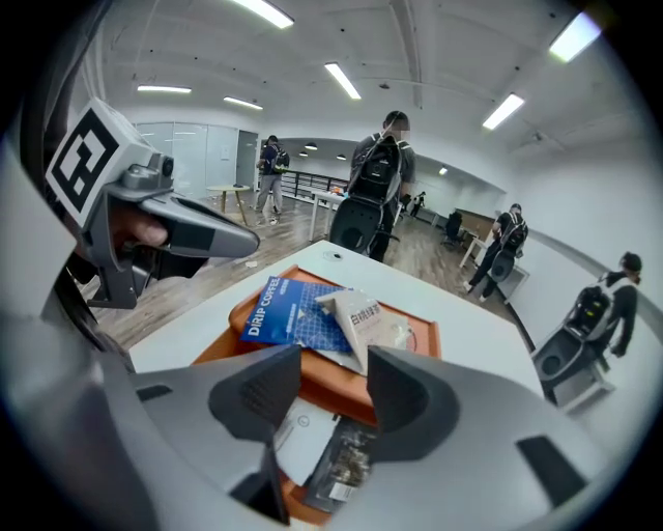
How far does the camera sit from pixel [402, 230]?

Roughly 4.21 meters

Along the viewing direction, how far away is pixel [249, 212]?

Roughly 3.13 meters

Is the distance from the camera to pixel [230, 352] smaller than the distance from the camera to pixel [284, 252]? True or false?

True

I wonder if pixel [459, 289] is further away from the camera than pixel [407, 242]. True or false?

False

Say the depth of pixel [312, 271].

Roughly 0.40 meters

